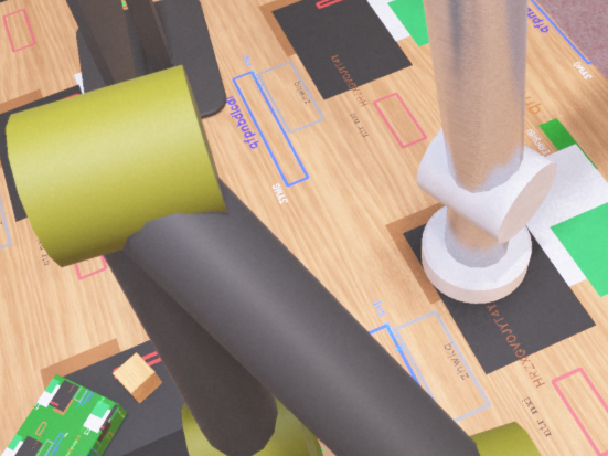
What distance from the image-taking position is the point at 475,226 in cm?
68.6

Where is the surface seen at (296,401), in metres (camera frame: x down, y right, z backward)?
(0.087, -0.004, -0.389)

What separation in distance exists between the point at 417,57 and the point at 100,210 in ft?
2.205

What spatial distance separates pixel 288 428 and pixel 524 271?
12.10 inches

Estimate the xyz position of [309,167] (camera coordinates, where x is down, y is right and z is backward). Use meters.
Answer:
(-0.068, 0.006, -0.877)

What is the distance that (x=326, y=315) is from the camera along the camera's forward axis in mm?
387

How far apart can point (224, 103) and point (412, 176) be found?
0.247 meters

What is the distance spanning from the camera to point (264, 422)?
0.550 m

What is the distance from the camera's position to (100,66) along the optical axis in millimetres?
607

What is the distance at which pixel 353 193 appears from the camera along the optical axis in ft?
2.792

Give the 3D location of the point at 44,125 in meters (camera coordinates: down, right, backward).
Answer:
(-0.046, -0.117, -0.351)

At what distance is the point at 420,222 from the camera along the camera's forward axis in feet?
2.696

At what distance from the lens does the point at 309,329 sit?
0.380 metres

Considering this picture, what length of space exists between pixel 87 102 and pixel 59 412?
1.470 ft

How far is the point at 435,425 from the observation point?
40.6 cm

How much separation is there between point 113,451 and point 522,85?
48.9cm

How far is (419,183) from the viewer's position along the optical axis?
68.3cm

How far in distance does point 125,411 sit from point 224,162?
306mm
